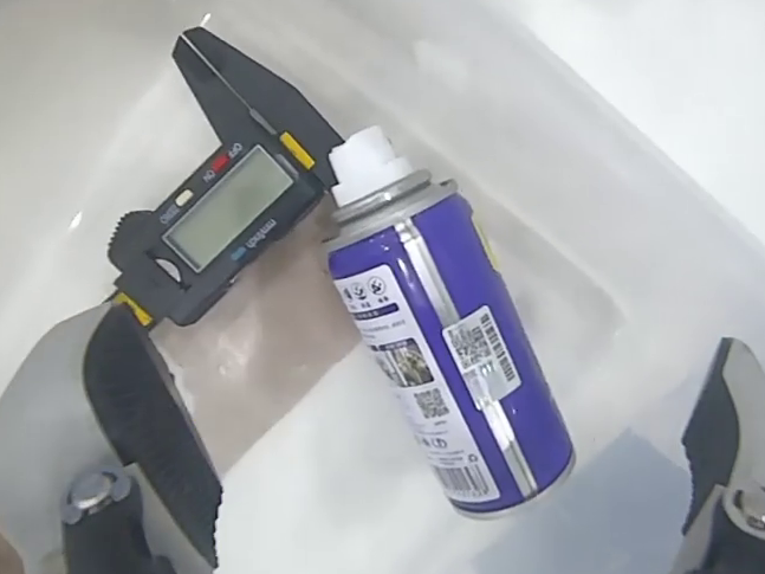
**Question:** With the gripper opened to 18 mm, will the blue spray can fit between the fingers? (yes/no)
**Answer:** No

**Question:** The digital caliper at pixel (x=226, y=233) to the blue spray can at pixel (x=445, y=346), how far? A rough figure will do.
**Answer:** A string stretched from the digital caliper to the blue spray can would measure 74 mm.

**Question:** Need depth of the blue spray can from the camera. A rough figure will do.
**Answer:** The camera is separated from the blue spray can by 149 mm.

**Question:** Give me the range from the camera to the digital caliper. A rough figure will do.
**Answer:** In this image, the depth of the digital caliper is roughly 166 mm.

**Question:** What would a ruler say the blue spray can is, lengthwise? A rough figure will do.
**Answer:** At full length, the blue spray can measures close to 112 mm.

